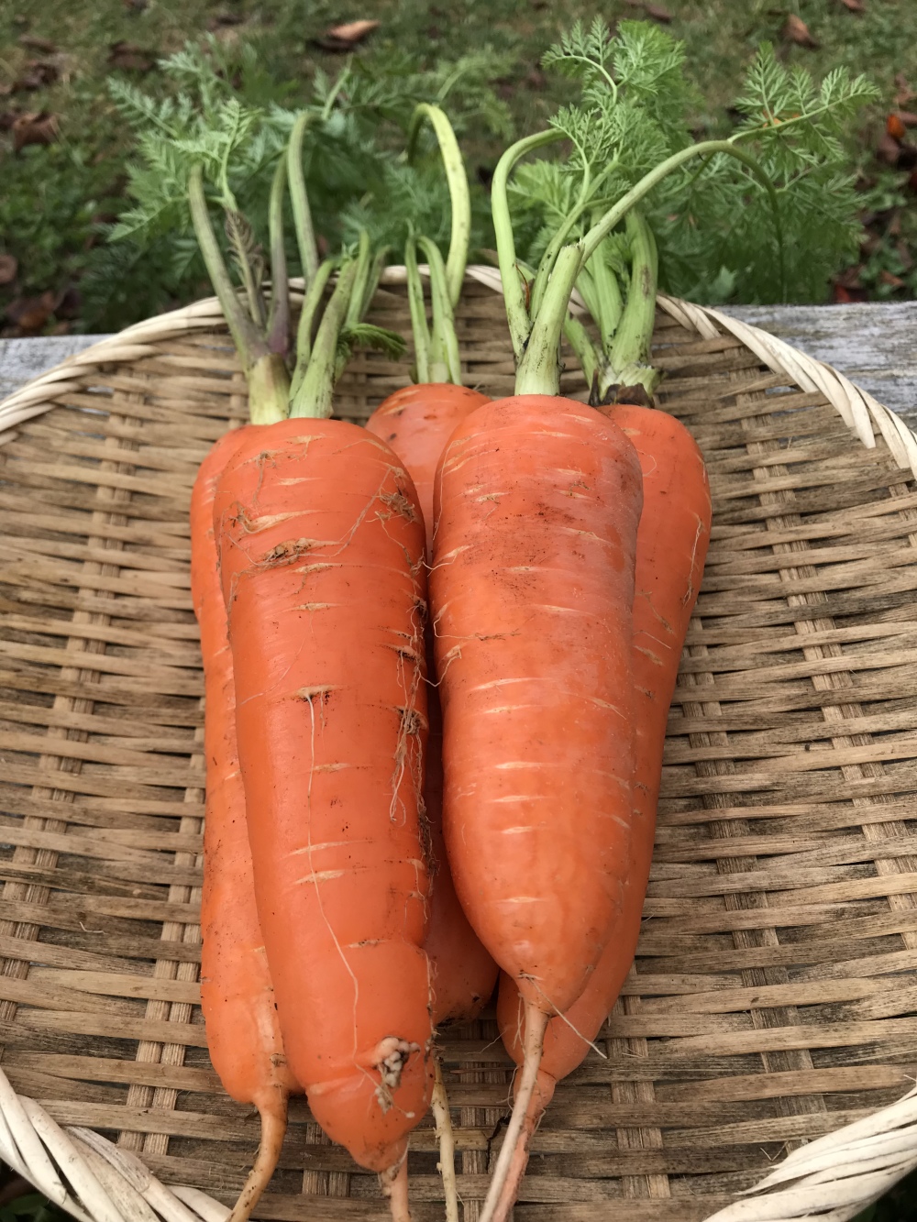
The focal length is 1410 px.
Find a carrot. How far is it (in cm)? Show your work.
Position in the image: (332, 755)
Opposite edges: (339, 279), (398, 1210)
Span in the image = sqrt((398 - 339)**2 + (1210 - 279)**2) = 933 px
Physical span ~ 20.9 cm
Distance from the camera = focal length * physical span / span in the image = 1410 * 20.9 / 933 = 31.6 cm
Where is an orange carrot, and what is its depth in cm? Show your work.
Position in the image: (657, 686)
Opposite edges: (504, 1211), (688, 435)
Span in the image = sqrt((688 - 504)**2 + (1211 - 435)**2) = 798 px
Physical span ~ 20.5 cm
Distance from the camera = focal length * physical span / span in the image = 1410 * 20.5 / 798 = 36.2 cm
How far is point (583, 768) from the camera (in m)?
0.312
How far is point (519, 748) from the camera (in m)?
0.312
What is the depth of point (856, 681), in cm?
37.4
